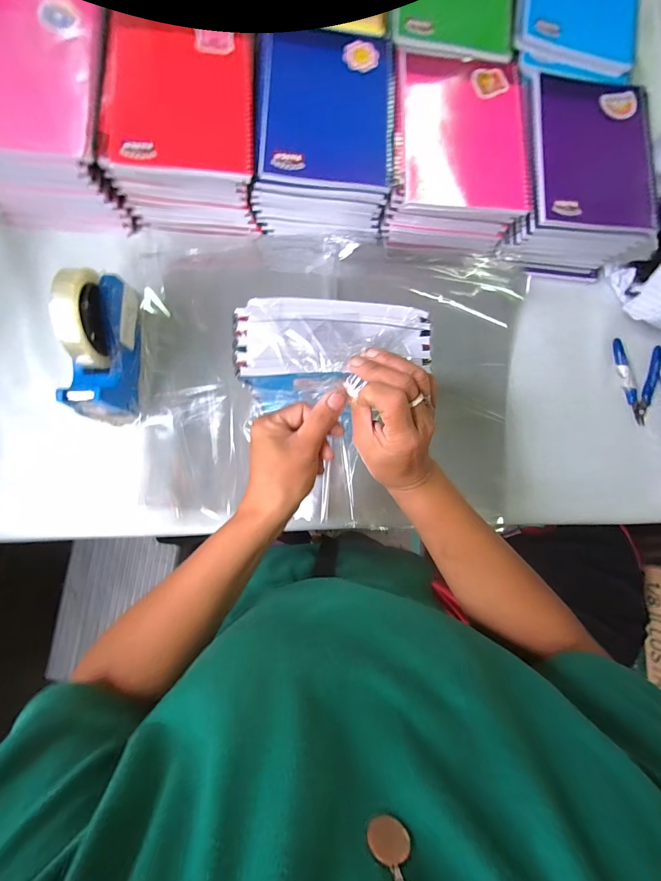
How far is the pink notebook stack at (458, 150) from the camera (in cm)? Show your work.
Endpoints: (458, 59), (458, 249)
Actual size ≈ 24.0 cm
Apparent size = 249 − 59 = 190 px
Focal length ≈ 360 px
Distance = focal length × actual size ÷ apparent size = 360 × 24.0 ÷ 190 = 45.5 cm
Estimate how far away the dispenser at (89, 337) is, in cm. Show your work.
Endpoints: (93, 271), (93, 419)
Actual size ≈ 16.6 cm
Apparent size = 419 − 271 = 148 px
Distance = focal length × actual size ÷ apparent size = 360 × 16.6 ÷ 148 = 40.4 cm
